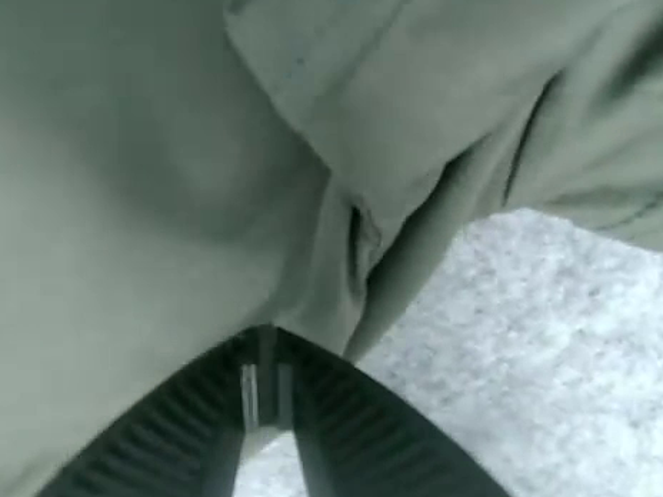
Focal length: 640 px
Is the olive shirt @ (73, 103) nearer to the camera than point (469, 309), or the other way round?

olive shirt @ (73, 103)

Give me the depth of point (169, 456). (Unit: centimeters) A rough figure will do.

10

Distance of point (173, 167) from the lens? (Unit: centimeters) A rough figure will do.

12

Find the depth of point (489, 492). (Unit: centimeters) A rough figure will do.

9

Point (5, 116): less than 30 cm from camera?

yes

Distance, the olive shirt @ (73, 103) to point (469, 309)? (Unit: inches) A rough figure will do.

4

